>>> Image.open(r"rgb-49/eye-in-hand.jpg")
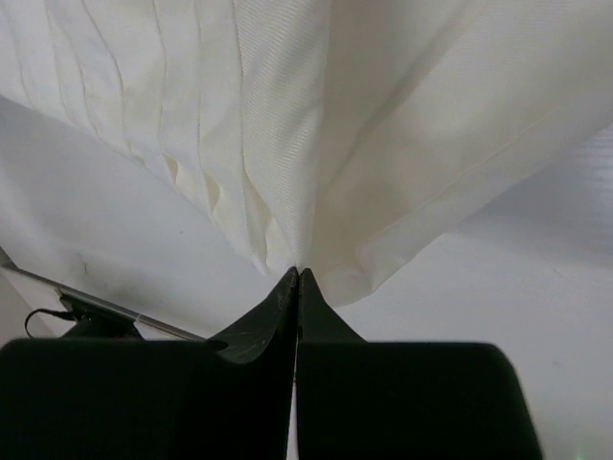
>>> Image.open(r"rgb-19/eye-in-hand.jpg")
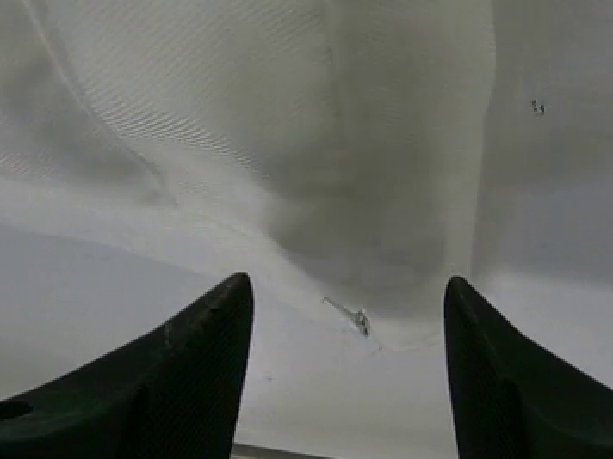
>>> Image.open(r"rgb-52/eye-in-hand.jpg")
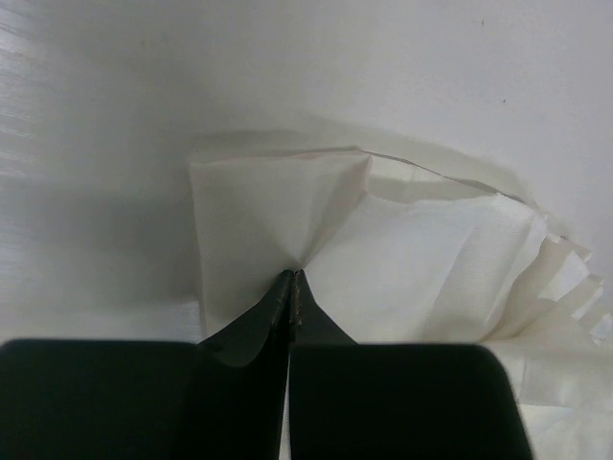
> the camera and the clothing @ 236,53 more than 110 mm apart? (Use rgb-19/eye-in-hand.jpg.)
Yes.
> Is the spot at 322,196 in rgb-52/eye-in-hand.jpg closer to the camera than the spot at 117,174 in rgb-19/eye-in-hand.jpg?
Yes.
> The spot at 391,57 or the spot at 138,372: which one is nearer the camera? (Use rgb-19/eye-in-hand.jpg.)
spot at 138,372
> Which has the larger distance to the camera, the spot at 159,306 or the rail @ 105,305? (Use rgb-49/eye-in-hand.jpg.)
rail @ 105,305
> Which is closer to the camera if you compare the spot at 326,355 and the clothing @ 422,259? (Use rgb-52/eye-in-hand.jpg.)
spot at 326,355
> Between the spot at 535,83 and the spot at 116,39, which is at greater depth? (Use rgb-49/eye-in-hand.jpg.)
spot at 116,39
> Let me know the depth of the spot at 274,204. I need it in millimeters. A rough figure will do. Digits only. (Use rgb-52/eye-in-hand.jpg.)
135
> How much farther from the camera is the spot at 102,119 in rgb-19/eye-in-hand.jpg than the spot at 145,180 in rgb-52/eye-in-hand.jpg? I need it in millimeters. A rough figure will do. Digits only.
58
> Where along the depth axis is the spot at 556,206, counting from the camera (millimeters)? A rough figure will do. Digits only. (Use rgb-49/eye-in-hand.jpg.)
170
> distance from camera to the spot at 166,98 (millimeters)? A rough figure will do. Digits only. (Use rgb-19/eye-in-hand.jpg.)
157
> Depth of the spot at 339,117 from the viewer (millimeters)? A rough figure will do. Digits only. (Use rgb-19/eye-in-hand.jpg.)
154
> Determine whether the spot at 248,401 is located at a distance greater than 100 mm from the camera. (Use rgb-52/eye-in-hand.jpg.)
No.
